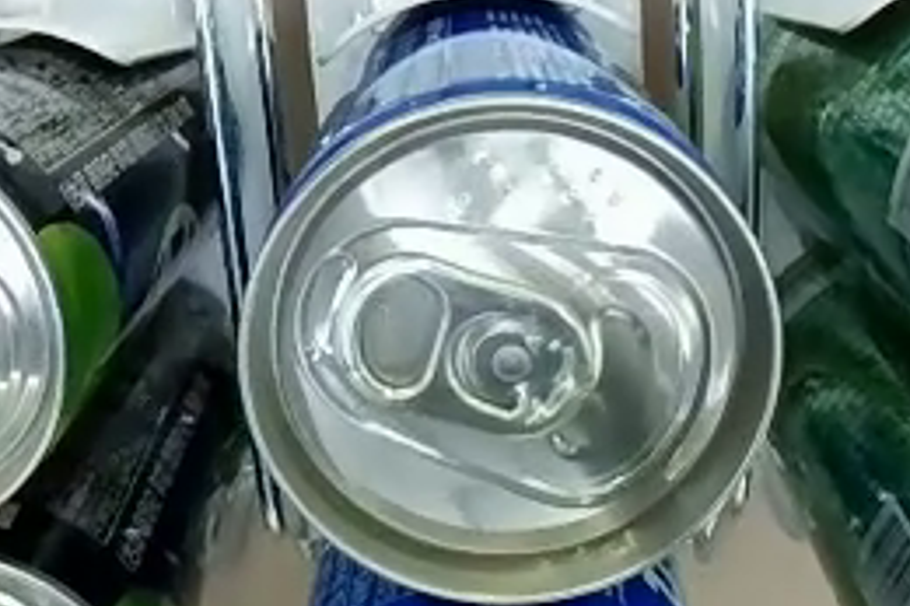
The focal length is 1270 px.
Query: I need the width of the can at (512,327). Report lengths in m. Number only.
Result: 0.051
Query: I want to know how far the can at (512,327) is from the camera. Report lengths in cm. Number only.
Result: 11.9
